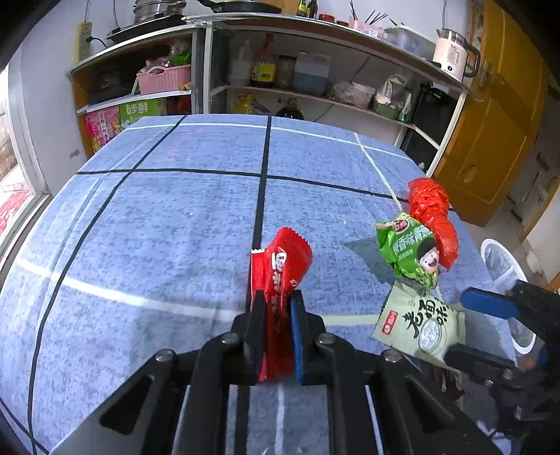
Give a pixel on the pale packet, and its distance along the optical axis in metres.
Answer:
[420,321], 0.120 metres

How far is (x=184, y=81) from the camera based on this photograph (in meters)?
0.55

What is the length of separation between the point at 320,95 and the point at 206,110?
52.9 cm

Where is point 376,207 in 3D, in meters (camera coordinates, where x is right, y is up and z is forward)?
(0.111, 0.037, 0.219)

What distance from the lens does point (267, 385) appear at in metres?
0.10

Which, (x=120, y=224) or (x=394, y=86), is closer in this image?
(x=120, y=224)

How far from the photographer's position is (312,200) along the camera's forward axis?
0.682 ft

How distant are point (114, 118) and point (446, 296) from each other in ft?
4.00

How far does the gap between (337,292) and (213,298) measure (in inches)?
3.29

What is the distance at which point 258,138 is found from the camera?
0.29 m

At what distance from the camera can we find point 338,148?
313 millimetres

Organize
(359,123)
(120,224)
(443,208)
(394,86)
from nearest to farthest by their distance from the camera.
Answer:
(120,224) → (443,208) → (394,86) → (359,123)

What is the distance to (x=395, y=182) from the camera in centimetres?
26.9

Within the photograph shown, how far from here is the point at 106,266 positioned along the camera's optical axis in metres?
0.12

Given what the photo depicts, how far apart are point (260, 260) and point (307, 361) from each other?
0.07m

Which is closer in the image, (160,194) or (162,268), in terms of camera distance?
(162,268)

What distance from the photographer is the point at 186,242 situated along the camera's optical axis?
0.500 ft

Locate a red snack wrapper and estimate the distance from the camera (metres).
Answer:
(285, 265), 0.120 metres

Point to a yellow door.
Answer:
[496, 122]

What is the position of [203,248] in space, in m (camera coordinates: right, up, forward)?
(-0.054, -0.006, 0.151)
